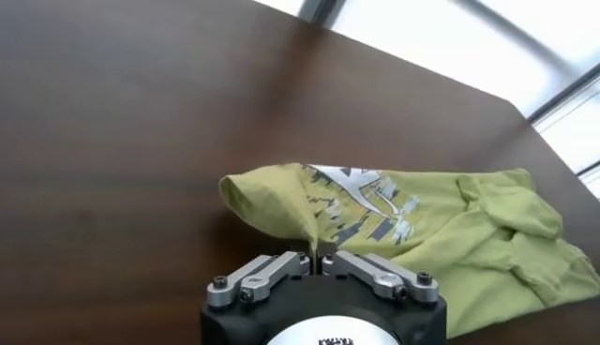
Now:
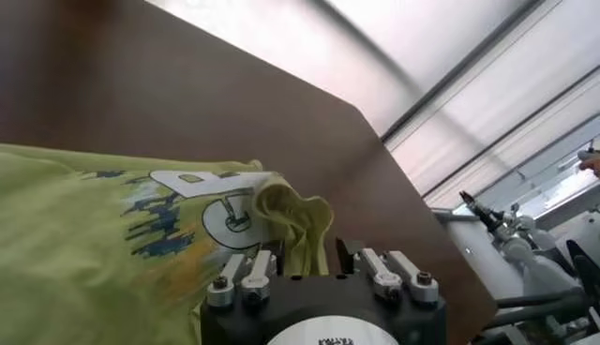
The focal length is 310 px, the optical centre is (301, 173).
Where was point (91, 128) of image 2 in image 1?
[390, 146]
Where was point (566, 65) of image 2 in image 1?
out of view
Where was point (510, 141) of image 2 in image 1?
out of view
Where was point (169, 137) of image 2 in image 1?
[418, 148]
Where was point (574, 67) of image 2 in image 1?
out of view
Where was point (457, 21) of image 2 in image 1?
out of view
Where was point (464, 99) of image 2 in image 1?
out of view
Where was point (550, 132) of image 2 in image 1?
out of view
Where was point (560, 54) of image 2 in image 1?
out of view
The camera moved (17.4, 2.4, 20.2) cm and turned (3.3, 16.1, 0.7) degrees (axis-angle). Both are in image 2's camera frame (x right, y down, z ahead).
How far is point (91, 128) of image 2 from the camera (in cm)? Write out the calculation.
In image 1: (390, 146)
Lens distortion: small
Without the rotation = (390, 146) rotated by (-3.3, -16.1, -0.7) degrees = (300, 164)
Disparity in x = 300 - 91 = 209 px
Pixels from centre = 300 - 301 = -1 px
Depth = (focal length * move right - pixels from centre * move ahead) / disparity = (310 * 17.4 - (-1) * 20.2) / 209 = (5394 - (-20.2)) / 209 = 5414.2 / 209 = 25.9 cm
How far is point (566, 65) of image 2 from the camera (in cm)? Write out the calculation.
In image 1: out of view, so can't triangulate
Depth ≈ 155.4 cm
